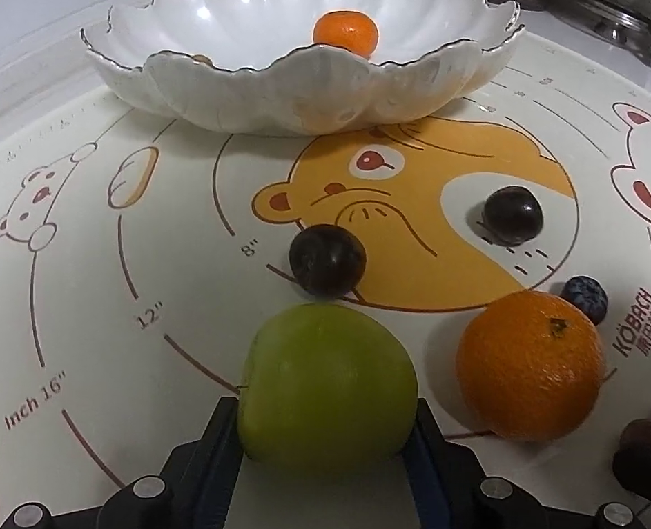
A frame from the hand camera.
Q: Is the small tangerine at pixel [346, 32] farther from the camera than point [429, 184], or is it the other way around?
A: small tangerine at pixel [346, 32]
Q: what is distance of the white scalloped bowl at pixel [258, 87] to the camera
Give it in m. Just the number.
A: 0.164
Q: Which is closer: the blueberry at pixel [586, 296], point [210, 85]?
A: blueberry at pixel [586, 296]
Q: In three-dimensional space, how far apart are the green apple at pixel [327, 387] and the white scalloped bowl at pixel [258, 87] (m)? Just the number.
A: 0.128
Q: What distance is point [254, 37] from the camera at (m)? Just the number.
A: 0.323
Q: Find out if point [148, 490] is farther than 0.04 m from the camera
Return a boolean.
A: true
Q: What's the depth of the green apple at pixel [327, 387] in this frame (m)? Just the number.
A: 0.088
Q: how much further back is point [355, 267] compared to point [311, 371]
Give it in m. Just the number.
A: 0.062
